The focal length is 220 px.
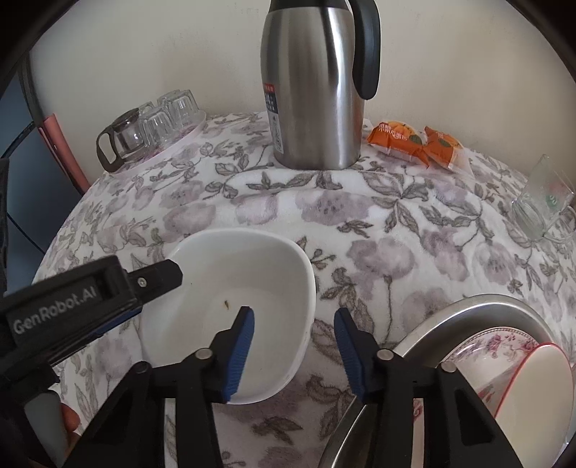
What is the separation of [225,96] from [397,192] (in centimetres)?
45.0

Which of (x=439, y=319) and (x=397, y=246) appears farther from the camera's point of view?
(x=397, y=246)

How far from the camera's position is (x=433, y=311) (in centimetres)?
16.1

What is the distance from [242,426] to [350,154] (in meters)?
0.31

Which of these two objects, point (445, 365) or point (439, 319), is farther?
point (439, 319)

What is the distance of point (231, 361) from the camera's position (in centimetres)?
7.4

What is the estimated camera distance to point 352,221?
219 mm

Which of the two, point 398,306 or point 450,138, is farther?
point 450,138

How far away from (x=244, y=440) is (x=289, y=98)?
320 millimetres

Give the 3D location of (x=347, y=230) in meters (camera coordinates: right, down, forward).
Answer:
(0.055, -0.023, 0.214)

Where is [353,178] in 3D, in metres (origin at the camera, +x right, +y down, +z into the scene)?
(0.072, -0.089, 0.244)

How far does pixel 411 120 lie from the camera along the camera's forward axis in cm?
34.5

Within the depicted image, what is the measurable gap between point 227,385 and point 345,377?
0.11 metres

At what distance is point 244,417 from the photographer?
0.13 meters

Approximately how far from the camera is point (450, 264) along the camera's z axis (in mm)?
182

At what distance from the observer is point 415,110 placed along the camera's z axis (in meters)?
0.32

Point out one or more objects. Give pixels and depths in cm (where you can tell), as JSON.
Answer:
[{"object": "floral plate", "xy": [486, 346]}, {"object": "steel thermos", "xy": [313, 94], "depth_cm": 18.8}, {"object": "white bowl", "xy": [230, 299], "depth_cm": 18.5}, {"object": "tablecloth", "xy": [378, 209], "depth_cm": 22.0}, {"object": "metal tray", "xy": [464, 306], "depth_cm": 10.8}]

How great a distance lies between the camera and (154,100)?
17.11 inches
